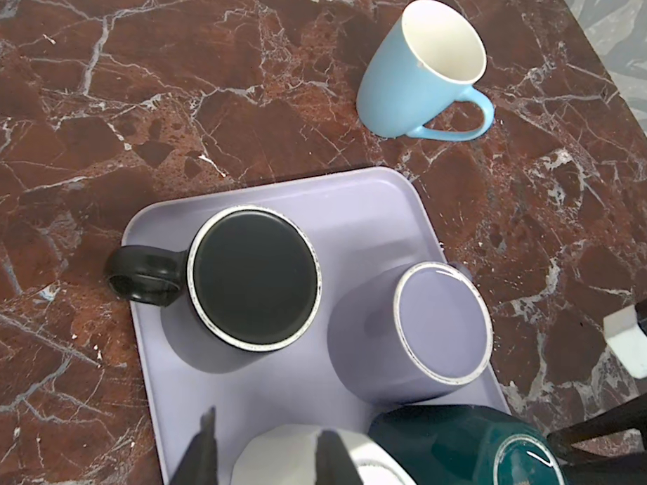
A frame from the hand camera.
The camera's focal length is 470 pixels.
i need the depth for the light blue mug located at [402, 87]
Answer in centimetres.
~40.8 centimetres.
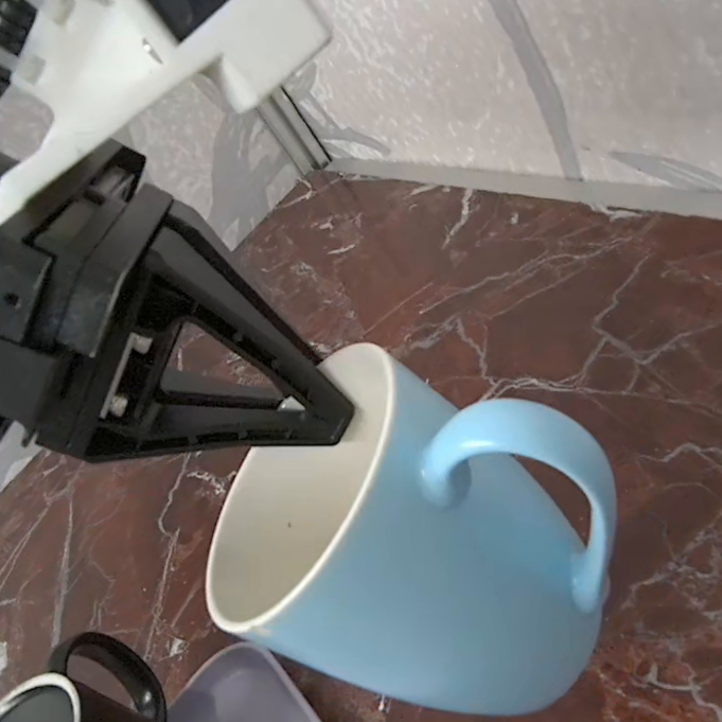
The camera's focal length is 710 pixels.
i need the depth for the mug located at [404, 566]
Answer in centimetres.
~17.5 centimetres.
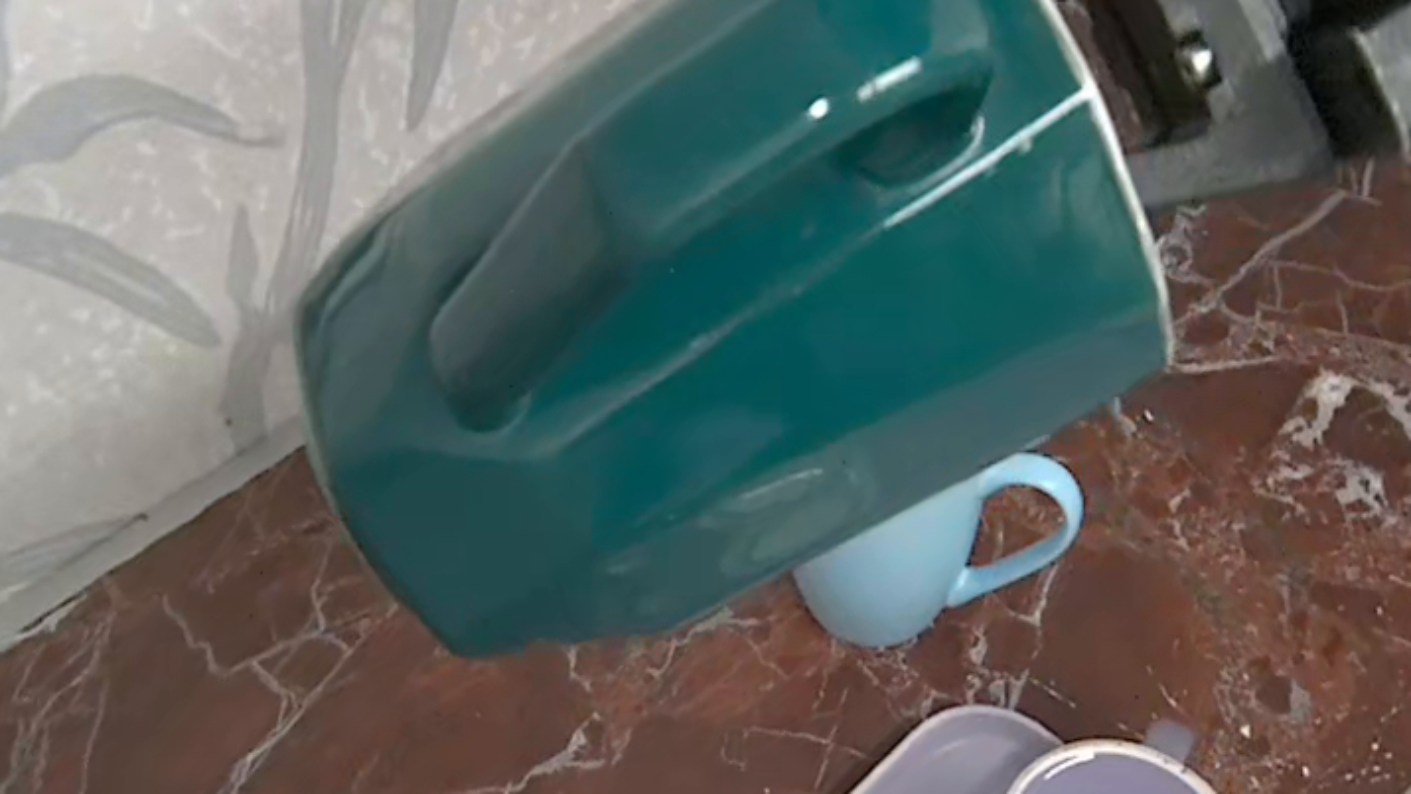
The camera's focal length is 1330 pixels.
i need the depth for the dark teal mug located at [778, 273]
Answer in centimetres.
~15.6 centimetres.
